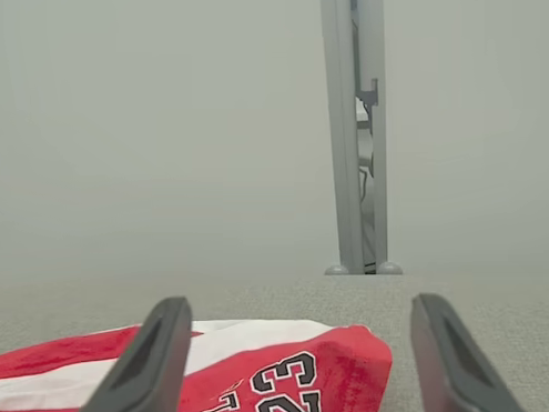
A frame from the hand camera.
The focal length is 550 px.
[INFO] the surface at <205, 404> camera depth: 23.4 cm
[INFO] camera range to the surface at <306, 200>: 79.1 cm
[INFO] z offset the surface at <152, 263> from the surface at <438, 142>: 16.3 cm
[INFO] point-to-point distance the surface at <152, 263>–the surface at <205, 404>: 67.5 cm
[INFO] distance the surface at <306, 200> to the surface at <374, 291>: 35.7 cm
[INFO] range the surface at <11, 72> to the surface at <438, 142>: 62.0 cm
